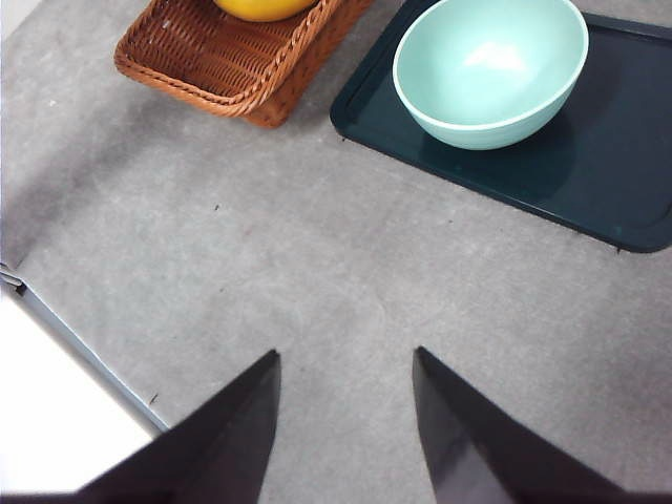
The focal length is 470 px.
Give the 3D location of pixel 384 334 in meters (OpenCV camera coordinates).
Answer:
(0.027, 0.055, 0.311)

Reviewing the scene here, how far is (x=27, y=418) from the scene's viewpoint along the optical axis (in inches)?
14.87

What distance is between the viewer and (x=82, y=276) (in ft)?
1.381

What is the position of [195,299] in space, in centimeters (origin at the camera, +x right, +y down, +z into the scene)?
(-11.6, 3.9, 37.2)

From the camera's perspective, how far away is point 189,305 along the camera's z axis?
0.372 m

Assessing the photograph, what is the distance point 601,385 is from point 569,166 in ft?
0.464

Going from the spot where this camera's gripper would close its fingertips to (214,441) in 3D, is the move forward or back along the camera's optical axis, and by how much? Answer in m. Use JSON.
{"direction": "back", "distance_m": 0.044}

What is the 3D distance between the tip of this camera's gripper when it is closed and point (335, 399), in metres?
0.193

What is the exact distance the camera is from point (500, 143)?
30.5 cm

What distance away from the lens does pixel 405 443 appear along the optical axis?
11.08 inches

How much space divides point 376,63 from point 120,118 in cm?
27.6

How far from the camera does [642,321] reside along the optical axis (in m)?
0.268

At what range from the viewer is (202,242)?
0.394 m

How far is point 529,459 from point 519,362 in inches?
8.73

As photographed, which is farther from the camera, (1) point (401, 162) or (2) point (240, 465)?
(1) point (401, 162)

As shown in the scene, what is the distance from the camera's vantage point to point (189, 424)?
0.279 ft

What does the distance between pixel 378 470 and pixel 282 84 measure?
290 millimetres

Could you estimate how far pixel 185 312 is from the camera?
37.0 cm

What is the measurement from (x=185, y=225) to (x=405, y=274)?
0.201 metres

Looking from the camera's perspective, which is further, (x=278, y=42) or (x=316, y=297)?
(x=278, y=42)

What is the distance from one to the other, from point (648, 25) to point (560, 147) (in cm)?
11.5

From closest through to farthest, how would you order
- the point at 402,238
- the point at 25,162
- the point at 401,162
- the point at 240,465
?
1. the point at 240,465
2. the point at 402,238
3. the point at 401,162
4. the point at 25,162

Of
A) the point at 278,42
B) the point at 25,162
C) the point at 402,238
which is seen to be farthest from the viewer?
the point at 25,162

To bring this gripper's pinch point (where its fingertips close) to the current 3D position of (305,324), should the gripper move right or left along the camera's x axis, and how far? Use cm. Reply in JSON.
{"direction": "left", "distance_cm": 2.9}

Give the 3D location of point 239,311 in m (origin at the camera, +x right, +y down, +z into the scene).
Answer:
(-0.078, 0.046, 0.354)

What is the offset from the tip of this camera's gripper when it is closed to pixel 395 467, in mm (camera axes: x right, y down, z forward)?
(29, 98, 155)

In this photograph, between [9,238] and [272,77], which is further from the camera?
[9,238]
